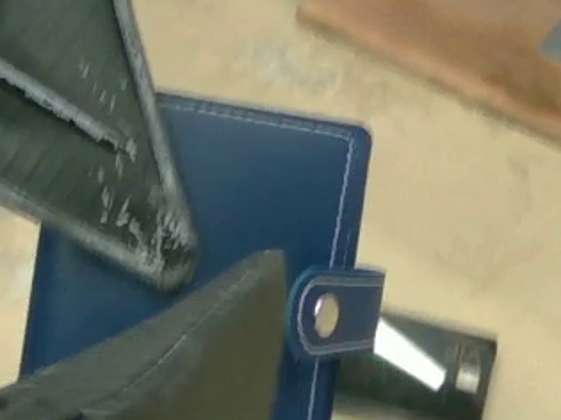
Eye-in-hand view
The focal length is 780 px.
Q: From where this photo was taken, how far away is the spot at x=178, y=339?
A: 10.0 centimeters
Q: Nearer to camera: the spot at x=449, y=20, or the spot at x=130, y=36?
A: The spot at x=130, y=36
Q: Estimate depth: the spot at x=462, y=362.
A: 40.3 centimeters
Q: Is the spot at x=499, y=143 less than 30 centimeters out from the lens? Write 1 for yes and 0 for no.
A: 0
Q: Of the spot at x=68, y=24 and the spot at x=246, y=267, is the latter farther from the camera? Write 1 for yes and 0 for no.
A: 0
